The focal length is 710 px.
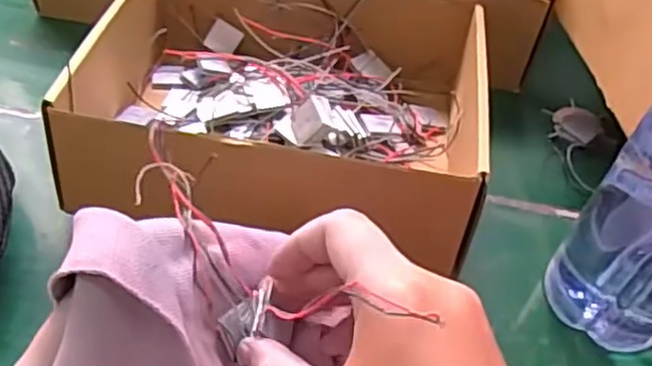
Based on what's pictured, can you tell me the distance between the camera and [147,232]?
0.768ft

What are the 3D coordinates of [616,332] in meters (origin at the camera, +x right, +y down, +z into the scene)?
(0.134, 0.069, 0.338)

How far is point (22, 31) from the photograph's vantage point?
0.497 m

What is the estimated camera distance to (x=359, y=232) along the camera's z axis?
0.239 m

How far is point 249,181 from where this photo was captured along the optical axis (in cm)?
31.5

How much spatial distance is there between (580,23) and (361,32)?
130 mm

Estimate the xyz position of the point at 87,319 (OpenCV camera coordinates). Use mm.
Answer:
(-72, 41, 211)

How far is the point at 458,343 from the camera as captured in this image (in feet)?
0.707

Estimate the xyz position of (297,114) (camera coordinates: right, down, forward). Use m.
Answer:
(-0.016, -0.038, 0.391)

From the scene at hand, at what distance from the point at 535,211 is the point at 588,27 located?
0.369ft

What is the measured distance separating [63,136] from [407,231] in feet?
0.561

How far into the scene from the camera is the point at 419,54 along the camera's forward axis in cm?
45.9

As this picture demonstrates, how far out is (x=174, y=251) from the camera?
9.76 inches

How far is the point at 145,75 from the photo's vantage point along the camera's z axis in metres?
0.447

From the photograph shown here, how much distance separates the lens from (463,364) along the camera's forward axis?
214mm

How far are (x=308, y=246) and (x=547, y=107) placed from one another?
0.898ft
